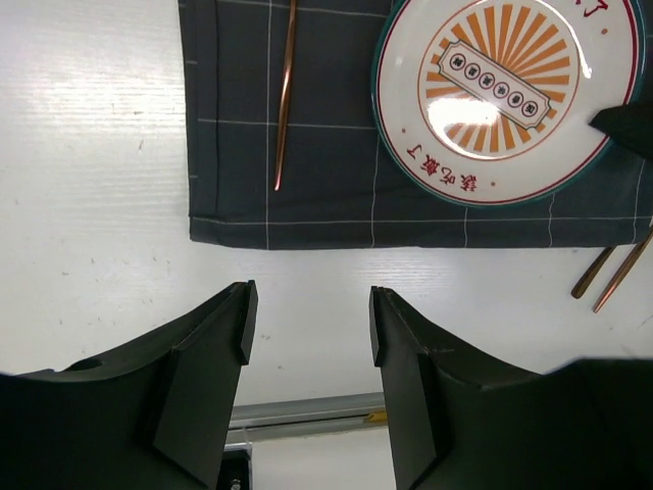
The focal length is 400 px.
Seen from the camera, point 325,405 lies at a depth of 45.1 centimetres.
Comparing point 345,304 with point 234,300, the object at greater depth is point 345,304.
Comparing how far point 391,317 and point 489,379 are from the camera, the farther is point 391,317.
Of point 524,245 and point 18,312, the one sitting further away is point 524,245.
